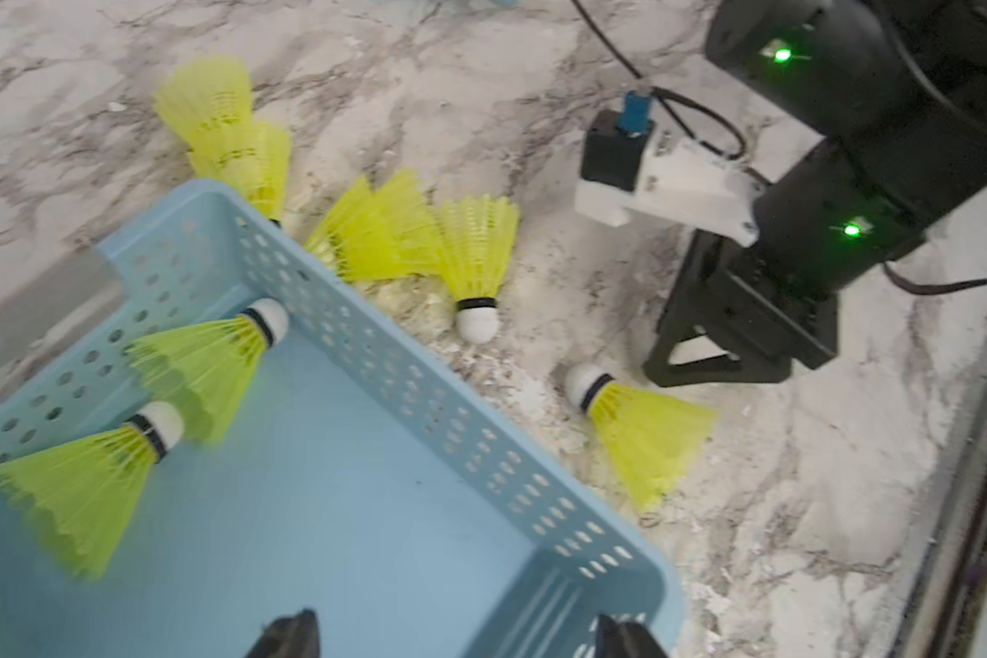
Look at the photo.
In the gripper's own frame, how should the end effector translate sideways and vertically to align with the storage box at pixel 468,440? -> Right by 1 cm, down by 11 cm.
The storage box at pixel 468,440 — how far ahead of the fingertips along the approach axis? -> Approx. 18 cm.
